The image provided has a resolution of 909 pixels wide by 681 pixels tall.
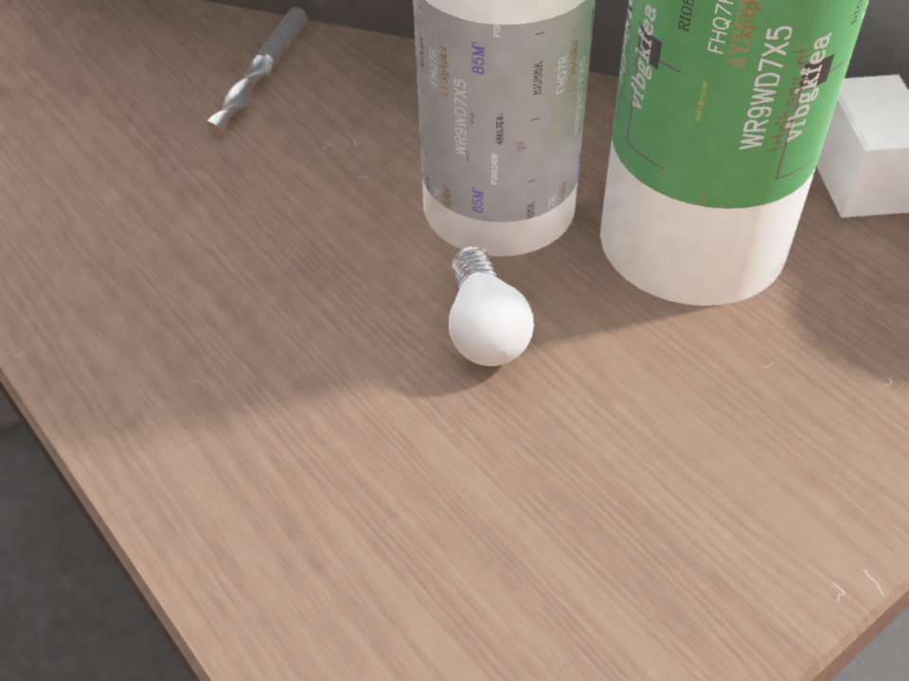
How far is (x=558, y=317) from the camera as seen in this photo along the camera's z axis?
1.059ft

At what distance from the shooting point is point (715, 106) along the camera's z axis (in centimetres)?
27.0

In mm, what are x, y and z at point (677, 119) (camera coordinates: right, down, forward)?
(59, -58, 279)

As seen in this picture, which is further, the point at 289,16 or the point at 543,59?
the point at 289,16

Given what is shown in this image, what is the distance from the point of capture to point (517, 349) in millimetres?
299

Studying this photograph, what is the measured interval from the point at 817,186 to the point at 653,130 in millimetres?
101

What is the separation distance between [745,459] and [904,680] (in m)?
1.025

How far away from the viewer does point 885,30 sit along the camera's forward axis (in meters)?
0.355

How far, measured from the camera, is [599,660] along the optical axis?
0.825ft

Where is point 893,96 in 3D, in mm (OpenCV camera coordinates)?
(142, -79, 342)

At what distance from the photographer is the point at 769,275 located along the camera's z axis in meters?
0.325

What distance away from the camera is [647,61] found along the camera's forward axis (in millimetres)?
276

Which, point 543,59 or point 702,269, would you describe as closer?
point 543,59

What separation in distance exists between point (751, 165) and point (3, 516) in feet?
4.072

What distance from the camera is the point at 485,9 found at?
0.896 feet

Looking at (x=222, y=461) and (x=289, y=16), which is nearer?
(x=222, y=461)

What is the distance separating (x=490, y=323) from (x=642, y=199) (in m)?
0.059
